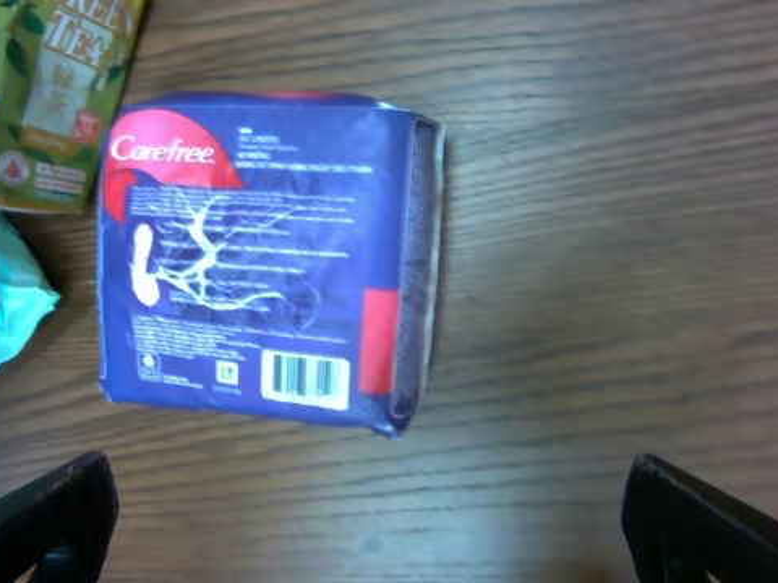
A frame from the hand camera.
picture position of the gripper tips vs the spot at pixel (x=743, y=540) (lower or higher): Higher.
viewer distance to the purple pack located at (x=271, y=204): 182 millimetres.
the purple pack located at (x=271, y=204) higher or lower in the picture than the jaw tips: Higher.
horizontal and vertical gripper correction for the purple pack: Left: 33 millimetres; up: 22 millimetres.
